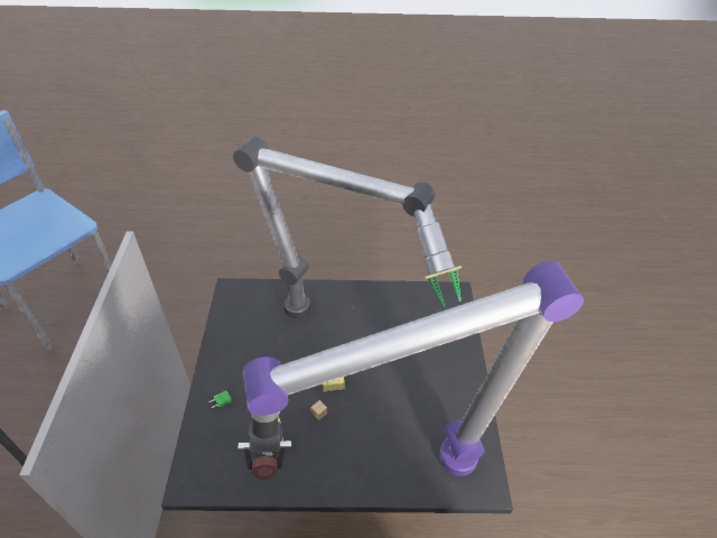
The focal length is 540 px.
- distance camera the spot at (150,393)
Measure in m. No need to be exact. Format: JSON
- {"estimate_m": 1.8}
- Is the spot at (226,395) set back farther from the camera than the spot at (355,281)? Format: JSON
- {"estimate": false}
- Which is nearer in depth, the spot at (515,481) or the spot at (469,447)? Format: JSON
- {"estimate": "spot at (469,447)"}
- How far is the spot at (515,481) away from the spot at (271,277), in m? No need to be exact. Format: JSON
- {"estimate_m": 1.5}
